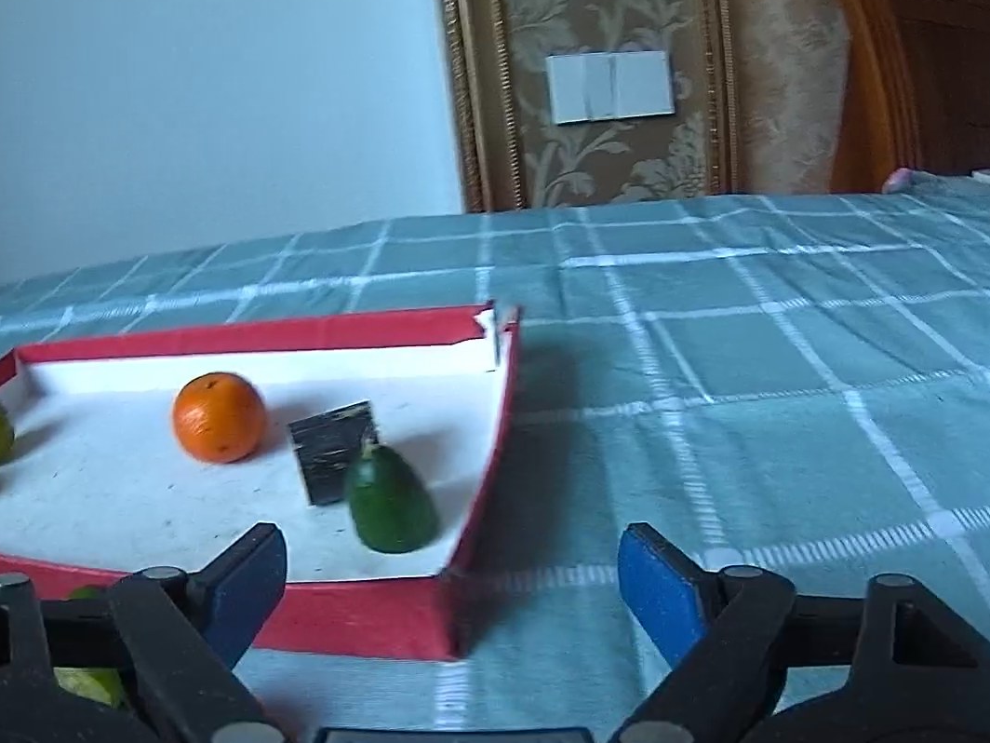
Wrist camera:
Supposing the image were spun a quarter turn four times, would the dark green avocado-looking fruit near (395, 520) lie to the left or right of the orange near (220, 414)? Right
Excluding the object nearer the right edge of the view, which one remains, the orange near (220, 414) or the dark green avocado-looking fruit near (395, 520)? The orange
